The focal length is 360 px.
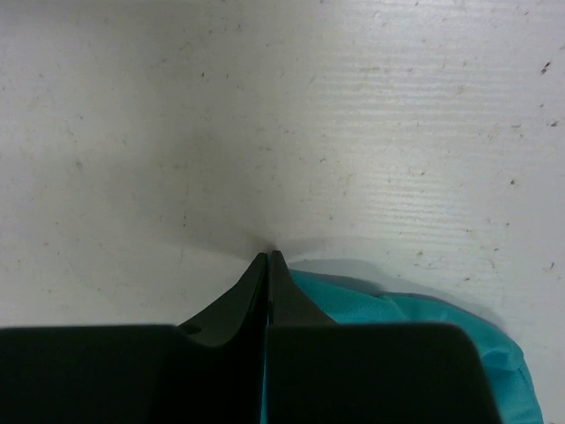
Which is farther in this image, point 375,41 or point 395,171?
point 395,171

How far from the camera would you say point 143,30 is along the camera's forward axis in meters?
0.106

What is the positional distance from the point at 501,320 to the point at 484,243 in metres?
0.050

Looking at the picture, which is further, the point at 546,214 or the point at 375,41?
the point at 546,214

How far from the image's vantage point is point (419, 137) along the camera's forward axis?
12.3 cm

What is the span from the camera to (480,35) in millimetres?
107

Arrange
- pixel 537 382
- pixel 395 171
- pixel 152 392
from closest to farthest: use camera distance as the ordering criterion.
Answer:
pixel 152 392 < pixel 395 171 < pixel 537 382

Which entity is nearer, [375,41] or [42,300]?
[375,41]

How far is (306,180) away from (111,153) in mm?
70

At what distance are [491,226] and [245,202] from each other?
98 mm

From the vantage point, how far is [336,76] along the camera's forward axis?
0.113 metres

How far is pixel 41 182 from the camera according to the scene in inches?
5.18

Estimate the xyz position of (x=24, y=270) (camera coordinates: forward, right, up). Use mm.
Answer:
(153, -112, -25)

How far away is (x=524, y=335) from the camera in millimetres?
173

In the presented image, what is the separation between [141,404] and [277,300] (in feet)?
0.212

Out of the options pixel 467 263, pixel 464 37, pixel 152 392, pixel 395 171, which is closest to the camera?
pixel 152 392

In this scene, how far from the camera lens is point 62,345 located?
0.033 meters

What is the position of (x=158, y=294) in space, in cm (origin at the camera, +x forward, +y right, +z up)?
(15.9, -5.6, -3.7)

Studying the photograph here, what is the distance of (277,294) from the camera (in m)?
0.097

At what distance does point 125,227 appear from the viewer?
5.57 inches

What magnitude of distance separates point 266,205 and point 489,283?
0.345 feet

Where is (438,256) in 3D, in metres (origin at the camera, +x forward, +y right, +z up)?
(0.149, 0.065, -0.019)

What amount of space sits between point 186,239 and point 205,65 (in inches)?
2.65
